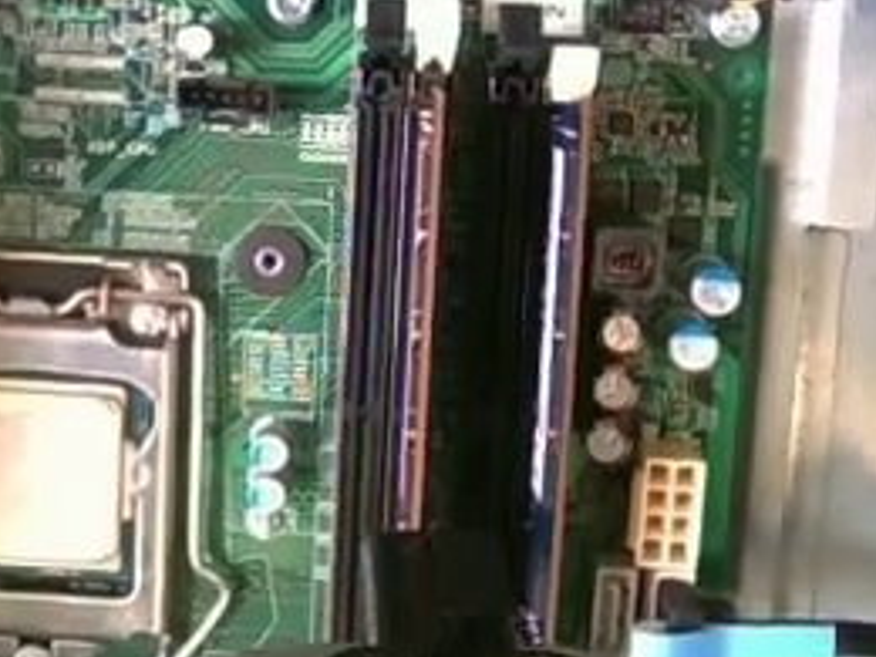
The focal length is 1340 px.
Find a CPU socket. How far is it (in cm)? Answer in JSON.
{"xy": [48, 362], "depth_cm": 22.1}
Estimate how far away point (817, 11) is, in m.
0.222
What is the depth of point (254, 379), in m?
0.227
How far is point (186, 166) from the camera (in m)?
0.222
